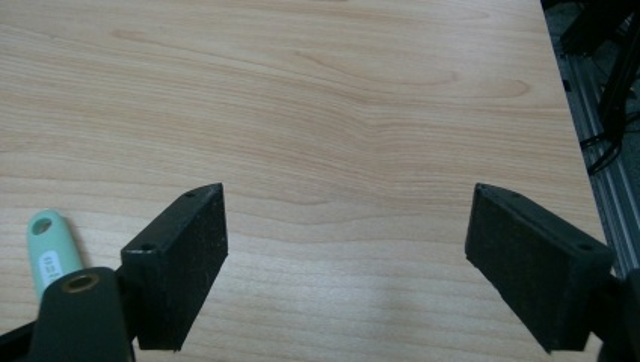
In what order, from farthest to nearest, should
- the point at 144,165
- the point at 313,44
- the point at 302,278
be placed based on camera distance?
1. the point at 313,44
2. the point at 144,165
3. the point at 302,278

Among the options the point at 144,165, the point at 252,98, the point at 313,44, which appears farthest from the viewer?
the point at 313,44

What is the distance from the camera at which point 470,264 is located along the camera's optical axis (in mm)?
146

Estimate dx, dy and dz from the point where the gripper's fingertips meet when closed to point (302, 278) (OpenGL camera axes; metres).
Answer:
(-0.016, -0.035, -0.028)

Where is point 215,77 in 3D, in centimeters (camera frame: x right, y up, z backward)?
(-6.1, 6.0, -19.1)

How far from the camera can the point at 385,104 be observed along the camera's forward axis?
186mm

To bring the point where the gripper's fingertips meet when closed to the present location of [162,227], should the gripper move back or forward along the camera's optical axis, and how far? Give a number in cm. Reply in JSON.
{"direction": "back", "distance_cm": 4.1}

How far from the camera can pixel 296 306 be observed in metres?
0.135

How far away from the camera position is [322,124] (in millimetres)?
178

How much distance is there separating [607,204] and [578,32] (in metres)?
0.614

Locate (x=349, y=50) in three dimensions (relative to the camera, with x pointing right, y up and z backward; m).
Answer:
(0.019, 0.081, -0.205)

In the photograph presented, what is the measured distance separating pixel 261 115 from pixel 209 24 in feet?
0.274

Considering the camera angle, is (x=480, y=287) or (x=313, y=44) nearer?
(x=480, y=287)

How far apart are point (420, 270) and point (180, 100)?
6.03 inches

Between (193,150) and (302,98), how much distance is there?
0.214ft

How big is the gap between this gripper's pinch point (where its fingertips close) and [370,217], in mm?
46

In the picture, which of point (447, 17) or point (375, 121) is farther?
point (447, 17)

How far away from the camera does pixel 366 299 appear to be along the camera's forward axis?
13.8 centimetres

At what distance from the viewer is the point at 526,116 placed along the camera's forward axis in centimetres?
18.6

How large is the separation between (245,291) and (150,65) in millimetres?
146

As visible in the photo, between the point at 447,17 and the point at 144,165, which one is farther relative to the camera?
the point at 447,17

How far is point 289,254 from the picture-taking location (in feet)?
0.475

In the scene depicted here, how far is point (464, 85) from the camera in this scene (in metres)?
0.195

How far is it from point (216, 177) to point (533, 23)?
0.234 metres

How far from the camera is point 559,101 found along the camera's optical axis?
0.631 feet

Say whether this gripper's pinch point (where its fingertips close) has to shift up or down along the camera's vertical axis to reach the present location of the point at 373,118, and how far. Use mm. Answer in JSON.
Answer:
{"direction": "up", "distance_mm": 41}

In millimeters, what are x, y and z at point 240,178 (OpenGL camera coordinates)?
(-39, 1, -161)
